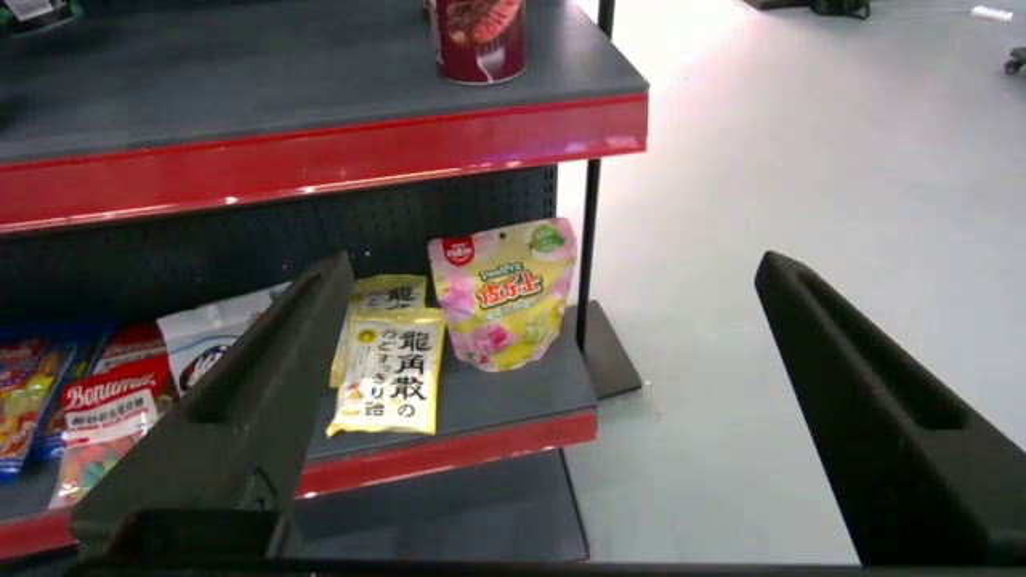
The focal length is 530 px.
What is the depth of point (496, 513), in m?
1.002
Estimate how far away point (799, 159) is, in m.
2.051
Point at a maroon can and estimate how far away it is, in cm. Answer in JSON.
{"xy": [478, 26], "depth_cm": 34.1}
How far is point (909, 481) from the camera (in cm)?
7.7
